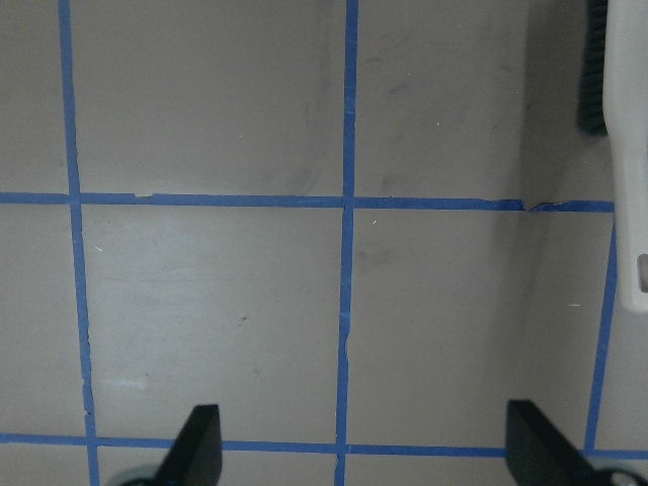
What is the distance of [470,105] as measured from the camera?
0.40 m

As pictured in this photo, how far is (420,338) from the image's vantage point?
0.43 meters

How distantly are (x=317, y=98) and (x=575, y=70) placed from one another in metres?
0.22

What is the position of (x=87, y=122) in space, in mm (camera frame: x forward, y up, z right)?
(407, 103, -211)

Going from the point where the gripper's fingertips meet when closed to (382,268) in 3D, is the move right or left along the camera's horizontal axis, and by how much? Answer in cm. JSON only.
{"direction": "right", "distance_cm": 3.6}

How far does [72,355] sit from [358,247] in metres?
0.29

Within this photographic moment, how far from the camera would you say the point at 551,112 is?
15.67 inches

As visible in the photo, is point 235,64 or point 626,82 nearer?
point 626,82

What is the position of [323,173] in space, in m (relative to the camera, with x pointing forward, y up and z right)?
(0.411, 0.058, -0.006)

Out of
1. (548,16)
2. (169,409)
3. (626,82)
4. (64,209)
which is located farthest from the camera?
(169,409)

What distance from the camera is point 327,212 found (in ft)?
1.37

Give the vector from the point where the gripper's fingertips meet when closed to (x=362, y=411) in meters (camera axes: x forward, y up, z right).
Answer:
(0.289, -0.105, 0.021)

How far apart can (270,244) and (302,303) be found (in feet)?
0.20

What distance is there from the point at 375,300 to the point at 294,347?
0.09 metres

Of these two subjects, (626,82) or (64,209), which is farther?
(64,209)

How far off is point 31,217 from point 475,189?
15.67 inches

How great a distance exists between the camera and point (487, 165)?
16.02 inches

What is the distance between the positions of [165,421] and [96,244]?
0.18 metres

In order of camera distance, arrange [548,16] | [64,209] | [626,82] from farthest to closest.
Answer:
[64,209], [548,16], [626,82]

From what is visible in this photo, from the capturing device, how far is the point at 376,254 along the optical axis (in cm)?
42.2

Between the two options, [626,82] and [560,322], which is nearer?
[626,82]

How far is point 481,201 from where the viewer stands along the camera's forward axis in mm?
412

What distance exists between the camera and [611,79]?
34.3 centimetres

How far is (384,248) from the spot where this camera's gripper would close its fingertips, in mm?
269

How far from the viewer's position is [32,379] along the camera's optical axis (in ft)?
1.48

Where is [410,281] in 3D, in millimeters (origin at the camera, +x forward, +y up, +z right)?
(426, -38, 73)

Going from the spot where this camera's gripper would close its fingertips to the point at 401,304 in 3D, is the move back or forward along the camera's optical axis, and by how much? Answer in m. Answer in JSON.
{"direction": "forward", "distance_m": 0.270}
